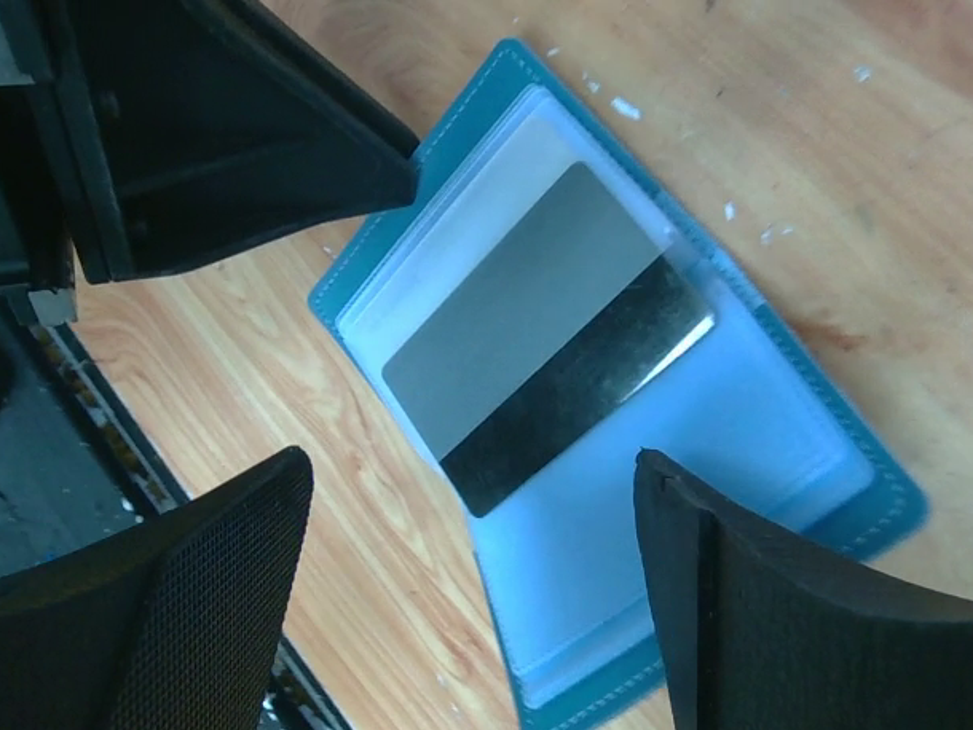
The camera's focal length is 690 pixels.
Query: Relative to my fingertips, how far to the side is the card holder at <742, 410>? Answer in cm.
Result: right by 6.2
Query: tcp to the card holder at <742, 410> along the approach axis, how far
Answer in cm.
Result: 1.5
